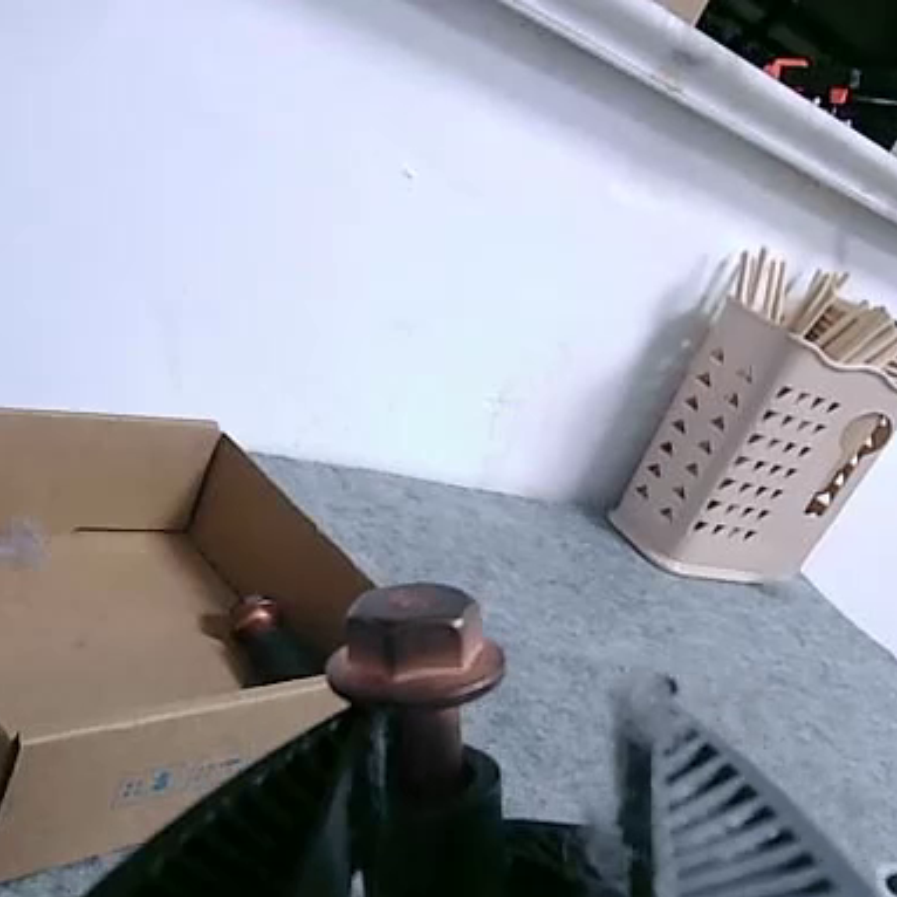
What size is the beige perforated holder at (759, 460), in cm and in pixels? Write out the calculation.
Actual size ~ 15.5 cm
Opposite edges: (702, 575), (819, 353)
Size in pixels = sqrt((819 - 702)**2 + (575 - 353)**2) = 251 px
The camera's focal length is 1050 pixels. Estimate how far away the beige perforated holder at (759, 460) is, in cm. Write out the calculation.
Depth = focal length * actual size / size in pixels = 1050 * 15.5 / 251 = 64.8 cm
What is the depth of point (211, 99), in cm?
43.9
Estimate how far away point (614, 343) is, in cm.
62.8
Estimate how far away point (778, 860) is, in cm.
8.9
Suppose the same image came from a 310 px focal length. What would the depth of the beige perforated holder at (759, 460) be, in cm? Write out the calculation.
Depth = focal length * actual size / size in pixels = 310 * 15.5 / 251 = 19.1 cm
